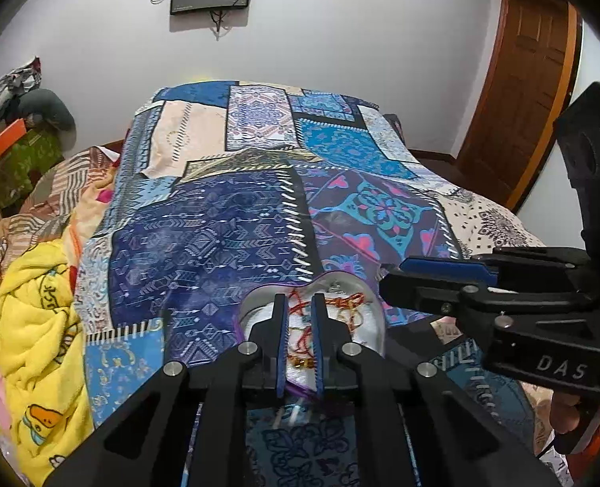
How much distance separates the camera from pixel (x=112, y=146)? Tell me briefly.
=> 62.8 cm from the camera.
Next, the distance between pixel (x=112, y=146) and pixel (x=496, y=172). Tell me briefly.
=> I get 235.8 cm.
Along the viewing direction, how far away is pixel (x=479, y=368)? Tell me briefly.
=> It's 15.1 cm away.
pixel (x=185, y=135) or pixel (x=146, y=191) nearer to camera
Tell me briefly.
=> That's pixel (x=146, y=191).
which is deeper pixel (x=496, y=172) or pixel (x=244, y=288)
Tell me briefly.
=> It's pixel (x=496, y=172).
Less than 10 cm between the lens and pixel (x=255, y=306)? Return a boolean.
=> false
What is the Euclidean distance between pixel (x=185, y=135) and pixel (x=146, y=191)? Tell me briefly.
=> Just about 24.0 cm.
